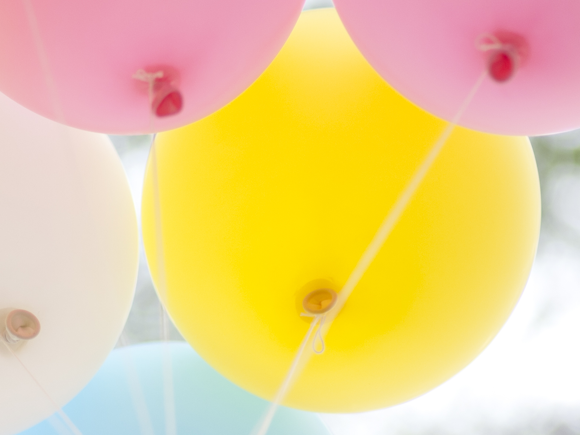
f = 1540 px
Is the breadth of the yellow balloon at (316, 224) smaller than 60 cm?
Yep.
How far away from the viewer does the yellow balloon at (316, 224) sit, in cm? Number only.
96.7
